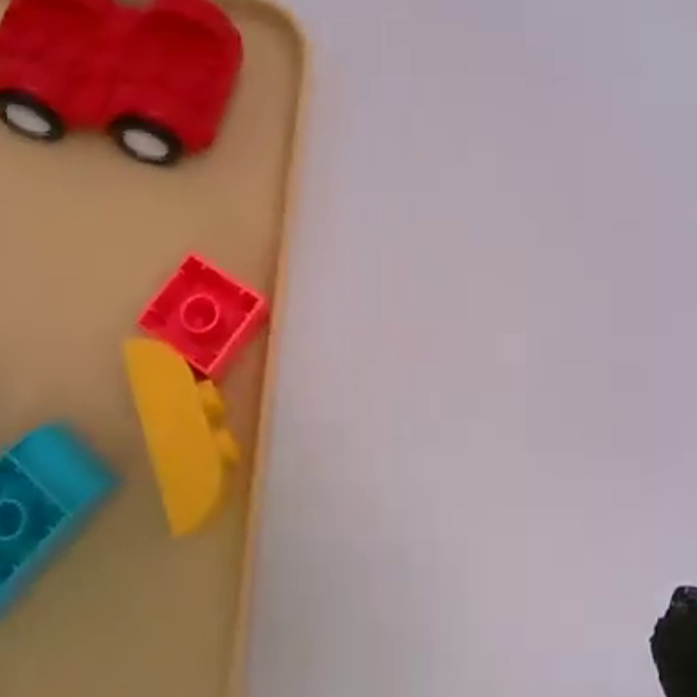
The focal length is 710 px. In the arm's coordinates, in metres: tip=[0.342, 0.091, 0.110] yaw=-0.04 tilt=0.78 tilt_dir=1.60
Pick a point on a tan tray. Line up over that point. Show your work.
Tan tray: pixel (153, 690)
Going straight down, the gripper lands at: (345, 611)
Error right in the picture ≈ -0.063 m
Error up in the picture ≈ -0.025 m
Picture right, in the arm's axes = (cos(yaw), sin(yaw)) = (cos(-0.04), sin(-0.04)) = (0.999, -0.040)
Picture up, in the arm's axes = (-sin(yaw), cos(yaw)) = (0.040, 0.999)
Move = error right * picture right + error up * picture up = -0.063 * (0.999, -0.040) + (-0.025) * (0.040, 0.999) = (-0.064, -0.022) m
Goal = tip + move = (0.342, 0.091) + (-0.064, -0.022) = (0.278, 0.069) m
Distance to move = sqrt((-0.064)^2 + (-0.022)^2) = 0.068 m
Lined up already (within 0.02 m)? 0.068 >= 0.02, so no
